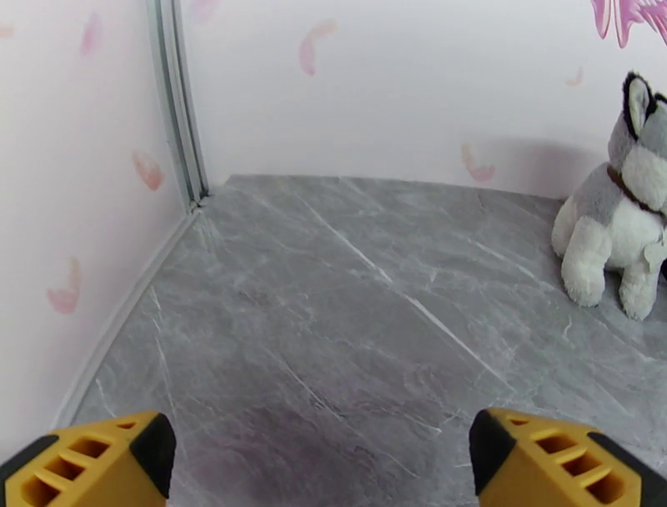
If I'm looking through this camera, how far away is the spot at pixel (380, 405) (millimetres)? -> Looks like 221 millimetres.
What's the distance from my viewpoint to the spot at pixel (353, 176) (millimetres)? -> Looks like 473 millimetres.
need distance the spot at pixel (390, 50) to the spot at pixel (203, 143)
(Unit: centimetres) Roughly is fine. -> About 29 centimetres.
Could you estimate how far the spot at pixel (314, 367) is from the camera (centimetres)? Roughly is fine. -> About 25 centimetres from the camera.
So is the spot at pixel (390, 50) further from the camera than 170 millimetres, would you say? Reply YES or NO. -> YES.
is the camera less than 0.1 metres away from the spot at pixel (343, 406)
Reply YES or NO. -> NO.
